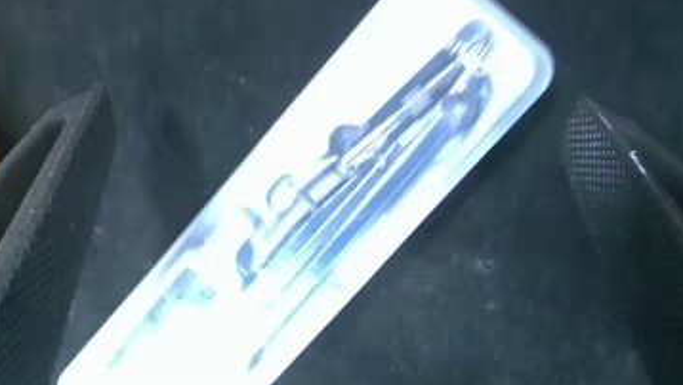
Straight-line distance, the surface at column 516, row 153 to the surface at column 622, row 176: 0.027 m.
The camera is separated from the surface at column 342, row 284 by 0.130 m.
Subtracting the depth of the surface at column 653, row 263 from that of the surface at column 432, row 4 gives 0.021 m.
The image puts the surface at column 210, row 48 at a depth of 0.128 m.
The camera sees the surface at column 622, row 176 at a depth of 0.108 m.
The surface at column 62, row 4 is at a depth of 0.127 m.
The camera depth at the surface at column 516, row 153 is 0.131 m.
